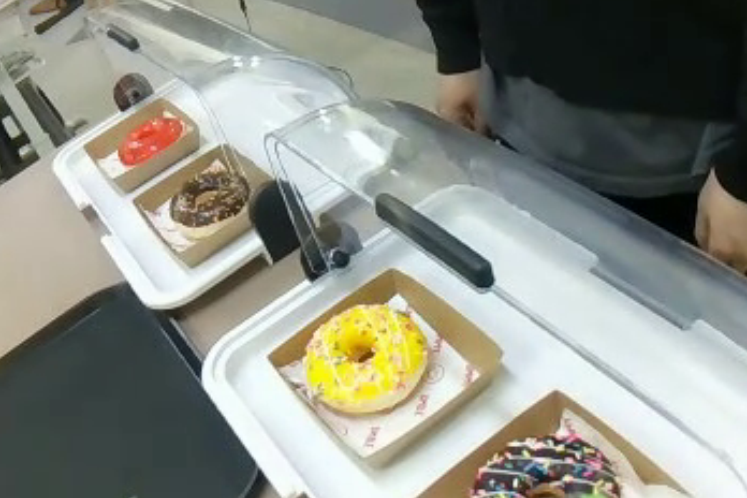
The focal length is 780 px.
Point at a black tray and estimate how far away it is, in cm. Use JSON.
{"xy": [97, 413], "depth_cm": 67.4}
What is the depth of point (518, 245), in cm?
41.7
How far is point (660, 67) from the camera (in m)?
0.578
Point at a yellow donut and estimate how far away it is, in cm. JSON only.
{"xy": [370, 357], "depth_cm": 58.0}
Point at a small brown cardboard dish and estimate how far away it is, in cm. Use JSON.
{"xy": [449, 325], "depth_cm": 58.1}
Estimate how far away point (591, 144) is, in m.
0.694
